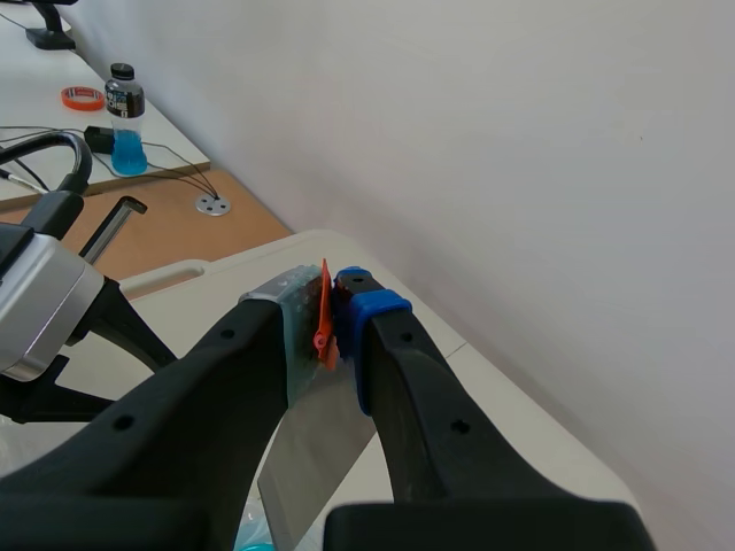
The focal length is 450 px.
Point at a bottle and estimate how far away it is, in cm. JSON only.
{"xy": [123, 92], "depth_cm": 83.5}
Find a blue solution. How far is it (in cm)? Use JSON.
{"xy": [129, 155], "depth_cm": 93.8}
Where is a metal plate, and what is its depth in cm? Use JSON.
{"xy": [213, 207], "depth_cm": 96.8}
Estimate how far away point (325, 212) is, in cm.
90.0
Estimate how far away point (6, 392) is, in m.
0.183
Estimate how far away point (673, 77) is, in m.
0.460
